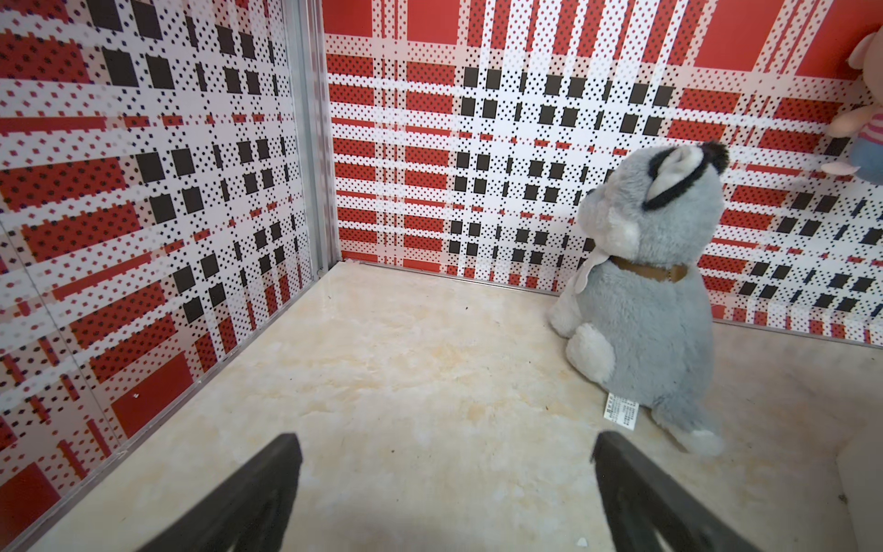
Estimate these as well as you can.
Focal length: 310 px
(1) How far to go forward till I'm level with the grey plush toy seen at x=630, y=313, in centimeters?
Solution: About 18.1 cm.
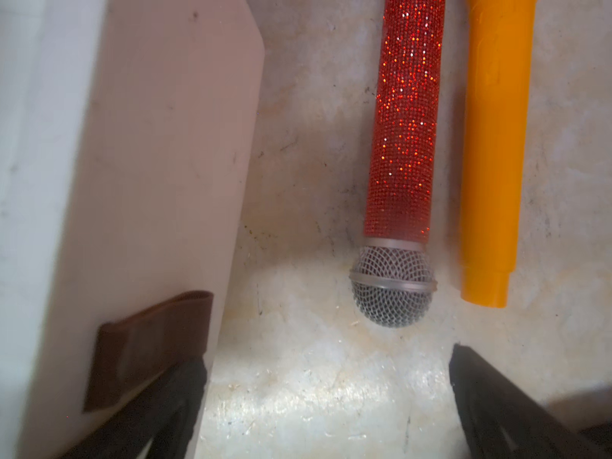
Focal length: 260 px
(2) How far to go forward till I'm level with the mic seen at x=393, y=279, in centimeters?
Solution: About 4.8 cm.
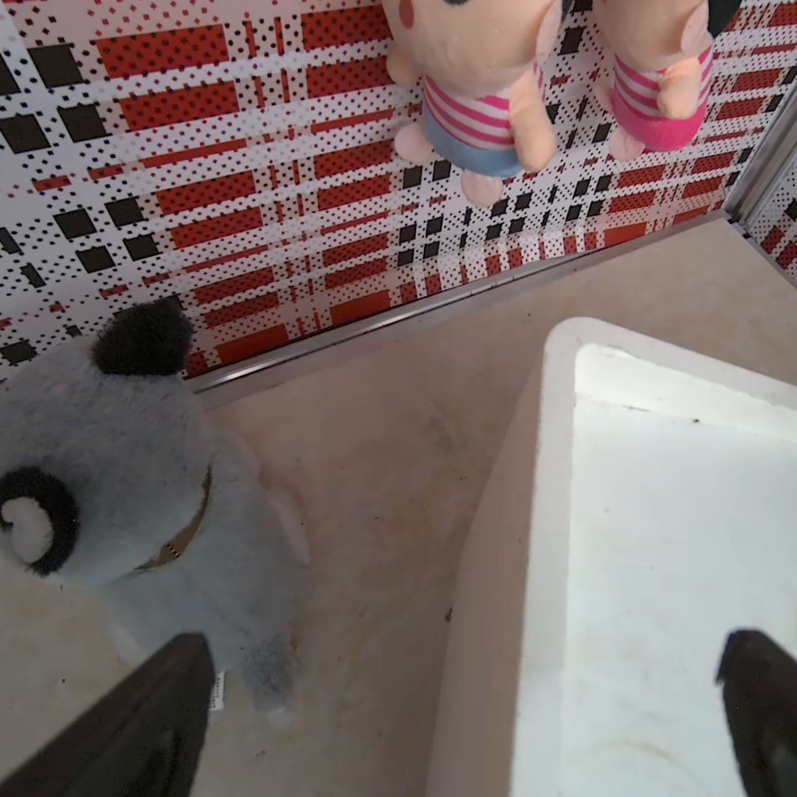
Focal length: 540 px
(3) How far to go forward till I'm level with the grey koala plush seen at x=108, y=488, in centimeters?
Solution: About 13.2 cm.
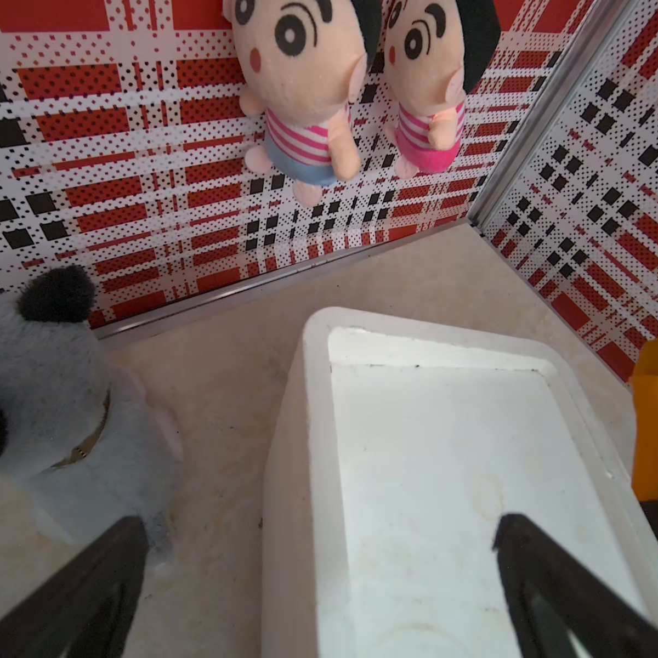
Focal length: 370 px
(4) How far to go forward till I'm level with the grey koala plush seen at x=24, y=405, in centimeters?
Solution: About 11.7 cm.
